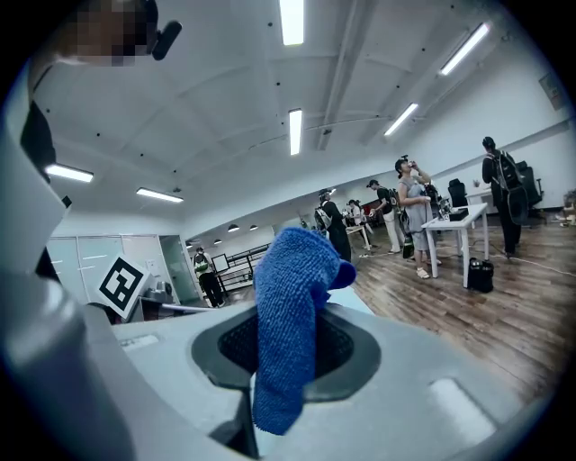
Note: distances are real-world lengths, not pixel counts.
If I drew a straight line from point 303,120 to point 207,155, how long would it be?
about 8.3 feet
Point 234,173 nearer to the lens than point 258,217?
yes
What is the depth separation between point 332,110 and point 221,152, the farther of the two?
about 2.1 feet
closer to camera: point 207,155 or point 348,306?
point 348,306
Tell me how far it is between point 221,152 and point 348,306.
about 12.9 feet
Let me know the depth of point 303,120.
about 8.8 feet
